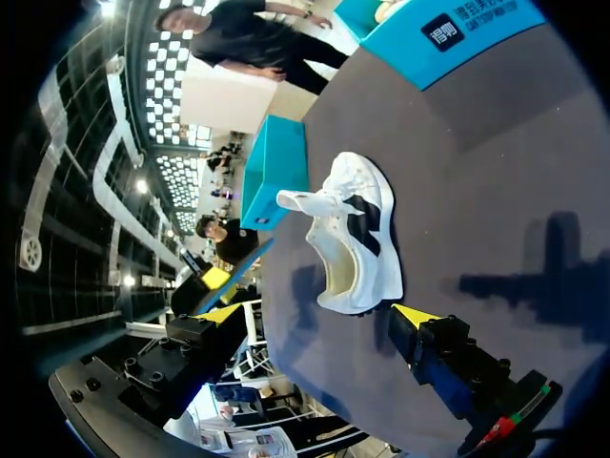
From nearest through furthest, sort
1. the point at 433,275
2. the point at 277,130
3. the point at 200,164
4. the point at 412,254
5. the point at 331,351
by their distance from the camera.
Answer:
the point at 433,275, the point at 412,254, the point at 331,351, the point at 277,130, the point at 200,164

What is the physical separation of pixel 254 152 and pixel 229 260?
48.63 inches

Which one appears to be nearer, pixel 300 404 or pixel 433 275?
pixel 433 275

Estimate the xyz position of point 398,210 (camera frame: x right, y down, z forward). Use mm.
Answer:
(129, -39, 302)

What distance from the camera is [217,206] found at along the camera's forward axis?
6866 mm

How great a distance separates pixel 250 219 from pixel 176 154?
7320mm

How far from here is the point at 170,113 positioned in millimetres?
4051

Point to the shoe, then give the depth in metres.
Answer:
[357,239], 0.272 metres

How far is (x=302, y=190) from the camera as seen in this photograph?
571 millimetres

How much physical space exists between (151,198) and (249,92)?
5051 millimetres

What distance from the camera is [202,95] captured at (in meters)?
3.825

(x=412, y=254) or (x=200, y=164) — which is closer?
(x=412, y=254)

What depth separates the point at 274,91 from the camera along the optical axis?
444.3 cm

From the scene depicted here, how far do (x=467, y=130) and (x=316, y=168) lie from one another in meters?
0.415

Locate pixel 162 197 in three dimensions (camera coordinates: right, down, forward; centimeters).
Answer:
(-580.1, -139.9, 571.4)

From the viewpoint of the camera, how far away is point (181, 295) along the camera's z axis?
25.9 centimetres

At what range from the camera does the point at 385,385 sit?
0.275 m

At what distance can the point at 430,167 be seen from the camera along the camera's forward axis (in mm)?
251
